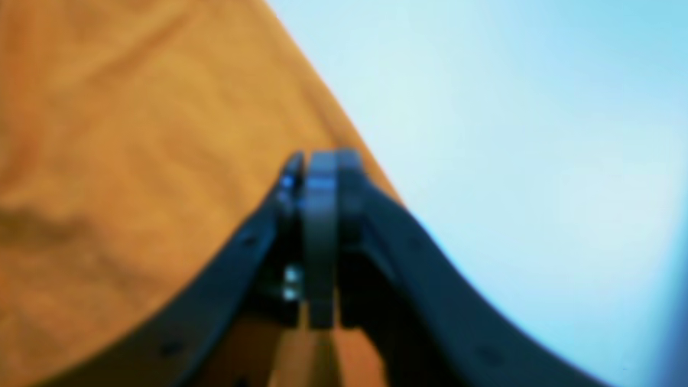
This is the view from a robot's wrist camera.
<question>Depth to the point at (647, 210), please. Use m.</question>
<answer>0.150 m.</answer>
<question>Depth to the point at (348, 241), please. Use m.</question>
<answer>0.091 m.</answer>
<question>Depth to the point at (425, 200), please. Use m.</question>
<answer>0.165 m.</answer>
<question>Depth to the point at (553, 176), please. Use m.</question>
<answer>0.159 m.</answer>
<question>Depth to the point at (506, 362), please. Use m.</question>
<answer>0.056 m.</answer>
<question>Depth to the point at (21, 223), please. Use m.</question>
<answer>0.183 m.</answer>
